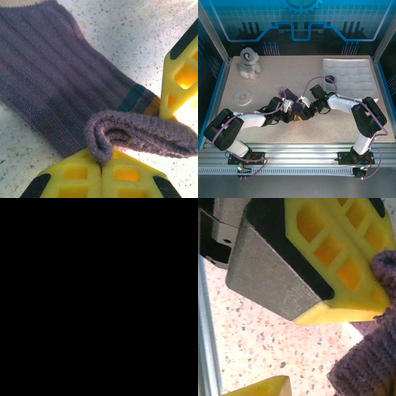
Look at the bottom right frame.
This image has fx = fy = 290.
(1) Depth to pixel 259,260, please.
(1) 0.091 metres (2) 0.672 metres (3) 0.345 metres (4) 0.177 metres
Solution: 1
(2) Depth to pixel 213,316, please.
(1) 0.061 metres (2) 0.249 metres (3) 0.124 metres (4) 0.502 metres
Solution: 2
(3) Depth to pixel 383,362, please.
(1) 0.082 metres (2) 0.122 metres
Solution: 1
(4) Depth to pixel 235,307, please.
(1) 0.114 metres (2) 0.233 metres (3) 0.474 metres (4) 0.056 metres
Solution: 2
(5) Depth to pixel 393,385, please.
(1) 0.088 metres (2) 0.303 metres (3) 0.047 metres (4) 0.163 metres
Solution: 1
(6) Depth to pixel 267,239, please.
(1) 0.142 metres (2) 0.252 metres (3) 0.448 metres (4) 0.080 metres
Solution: 4
